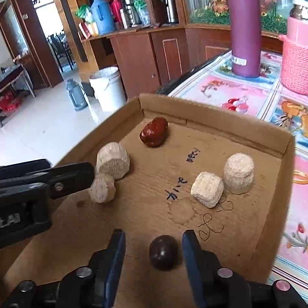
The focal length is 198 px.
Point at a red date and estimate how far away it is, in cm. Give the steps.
Position in the image: (154, 131)
Edges: (146, 124), (165, 139)
Size in the image = sqrt((165 - 146)^2 + (139 - 124)^2) = 24 px
Actual size: about 2.8 cm
Depth = focal length * actual size / size in the image = 198 * 2.8 / 24 = 23.1 cm
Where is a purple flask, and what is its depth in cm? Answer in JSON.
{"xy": [244, 25], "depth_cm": 24.6}
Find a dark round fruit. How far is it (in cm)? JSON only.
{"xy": [163, 251], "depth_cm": 13.1}
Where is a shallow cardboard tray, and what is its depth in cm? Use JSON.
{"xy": [283, 166], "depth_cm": 16.7}
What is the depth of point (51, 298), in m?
0.065
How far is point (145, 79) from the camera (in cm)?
141.0
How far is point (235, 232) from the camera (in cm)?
15.0
